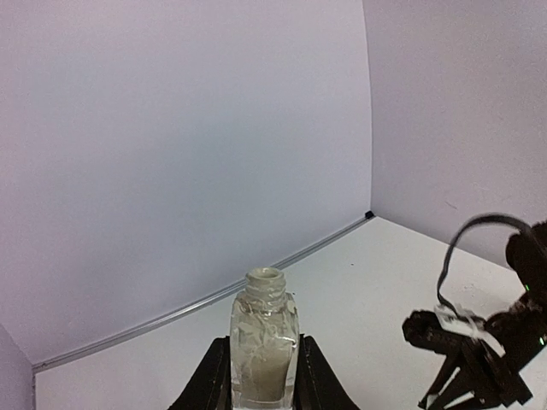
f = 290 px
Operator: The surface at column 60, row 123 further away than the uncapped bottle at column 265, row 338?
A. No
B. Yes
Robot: B
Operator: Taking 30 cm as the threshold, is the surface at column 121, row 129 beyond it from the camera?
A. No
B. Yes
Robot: B
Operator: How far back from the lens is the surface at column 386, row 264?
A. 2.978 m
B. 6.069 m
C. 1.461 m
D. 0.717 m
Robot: D
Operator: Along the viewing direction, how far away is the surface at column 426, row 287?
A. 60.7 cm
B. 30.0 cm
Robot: A
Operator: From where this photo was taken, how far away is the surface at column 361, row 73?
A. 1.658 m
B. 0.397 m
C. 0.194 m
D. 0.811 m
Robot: D
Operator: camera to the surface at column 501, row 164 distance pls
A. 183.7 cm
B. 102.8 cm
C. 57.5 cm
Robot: C
